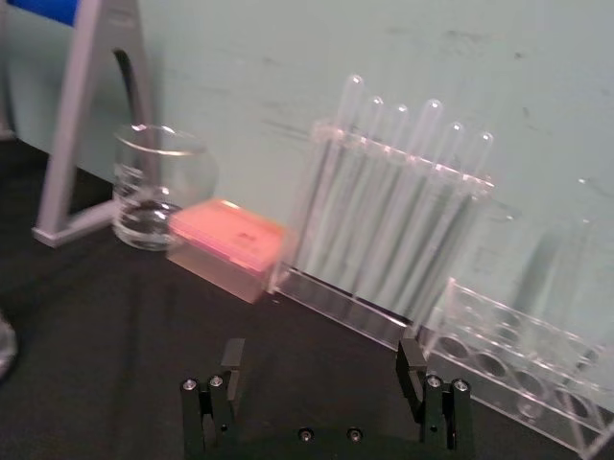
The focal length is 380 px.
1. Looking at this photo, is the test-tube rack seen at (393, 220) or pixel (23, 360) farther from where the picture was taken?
The test-tube rack seen at (393, 220).
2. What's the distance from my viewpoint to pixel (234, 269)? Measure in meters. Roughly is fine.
0.38 meters.
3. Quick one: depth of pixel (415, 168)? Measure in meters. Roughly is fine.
0.35 meters.
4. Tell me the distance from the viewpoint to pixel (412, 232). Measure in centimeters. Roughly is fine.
39 centimeters.
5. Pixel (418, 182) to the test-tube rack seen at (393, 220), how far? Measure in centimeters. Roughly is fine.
5 centimeters.
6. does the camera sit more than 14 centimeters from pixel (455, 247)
Yes.
